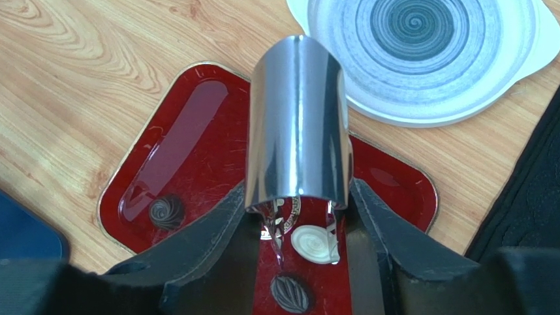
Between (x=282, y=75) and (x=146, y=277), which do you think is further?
(x=282, y=75)

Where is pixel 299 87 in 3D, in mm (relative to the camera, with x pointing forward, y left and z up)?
(120, -6, 20)

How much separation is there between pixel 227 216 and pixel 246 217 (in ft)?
0.039

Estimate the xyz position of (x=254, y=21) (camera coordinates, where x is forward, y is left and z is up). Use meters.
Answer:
(0.383, 0.022, 0.125)

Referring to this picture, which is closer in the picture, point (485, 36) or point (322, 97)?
point (322, 97)

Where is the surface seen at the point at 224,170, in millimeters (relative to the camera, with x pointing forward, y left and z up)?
(356, 45, -11)

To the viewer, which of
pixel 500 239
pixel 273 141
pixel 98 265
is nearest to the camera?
pixel 273 141

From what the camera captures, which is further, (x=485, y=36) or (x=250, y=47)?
(x=250, y=47)

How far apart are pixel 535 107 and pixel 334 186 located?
0.961 feet

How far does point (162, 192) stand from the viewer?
36.1 cm

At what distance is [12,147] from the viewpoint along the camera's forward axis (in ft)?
1.299

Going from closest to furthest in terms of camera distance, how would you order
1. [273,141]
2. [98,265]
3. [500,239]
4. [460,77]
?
[273,141]
[500,239]
[460,77]
[98,265]

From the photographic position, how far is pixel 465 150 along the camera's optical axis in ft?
1.086

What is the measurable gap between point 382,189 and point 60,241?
0.272 metres

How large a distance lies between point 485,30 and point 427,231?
17.5 centimetres

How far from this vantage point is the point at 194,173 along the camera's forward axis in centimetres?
36.0

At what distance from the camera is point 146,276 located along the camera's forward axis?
0.226 feet

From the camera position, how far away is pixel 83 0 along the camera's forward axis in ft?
1.370

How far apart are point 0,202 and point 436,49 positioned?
1.318 feet

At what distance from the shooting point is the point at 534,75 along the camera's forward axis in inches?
13.13

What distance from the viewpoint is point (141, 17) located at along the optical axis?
403 millimetres

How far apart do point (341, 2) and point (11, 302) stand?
367mm

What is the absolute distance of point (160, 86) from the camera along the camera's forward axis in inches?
15.16
